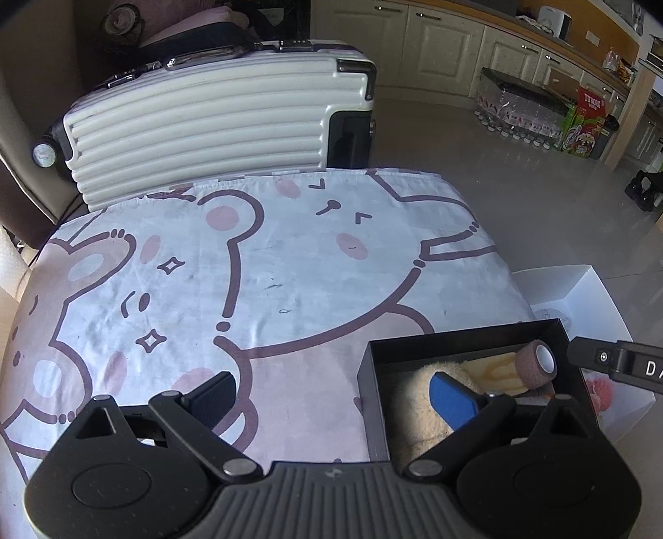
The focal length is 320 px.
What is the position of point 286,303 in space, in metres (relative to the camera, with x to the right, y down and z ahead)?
(-0.046, 0.035, 0.322)

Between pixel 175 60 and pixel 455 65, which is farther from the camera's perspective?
pixel 455 65

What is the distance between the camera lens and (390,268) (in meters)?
0.359

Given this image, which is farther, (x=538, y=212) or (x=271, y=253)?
(x=538, y=212)

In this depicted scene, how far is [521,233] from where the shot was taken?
706mm

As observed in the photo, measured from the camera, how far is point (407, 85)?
1.154 m

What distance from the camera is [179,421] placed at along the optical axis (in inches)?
2.89

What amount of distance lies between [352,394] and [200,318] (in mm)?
173

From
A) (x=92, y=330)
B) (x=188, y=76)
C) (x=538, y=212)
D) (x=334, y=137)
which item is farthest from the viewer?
(x=538, y=212)

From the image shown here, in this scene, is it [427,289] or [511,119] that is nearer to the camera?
[427,289]

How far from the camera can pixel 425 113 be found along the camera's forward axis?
3.741ft

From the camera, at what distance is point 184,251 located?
365 millimetres

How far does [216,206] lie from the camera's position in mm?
414

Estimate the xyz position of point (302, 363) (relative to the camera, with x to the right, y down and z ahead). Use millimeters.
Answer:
(-27, 86, 281)

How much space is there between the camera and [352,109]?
0.412 m

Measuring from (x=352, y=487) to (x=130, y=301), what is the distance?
35.6 centimetres

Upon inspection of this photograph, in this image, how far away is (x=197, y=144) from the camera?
0.401 metres

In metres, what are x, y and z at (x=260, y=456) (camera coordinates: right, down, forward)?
(-0.060, 0.153, 0.223)

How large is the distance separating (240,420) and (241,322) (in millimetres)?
101

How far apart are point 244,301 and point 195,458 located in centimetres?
26.7

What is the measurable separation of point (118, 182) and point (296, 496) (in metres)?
0.520

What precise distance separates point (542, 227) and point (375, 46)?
904 mm

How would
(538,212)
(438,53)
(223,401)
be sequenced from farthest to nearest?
(438,53), (538,212), (223,401)
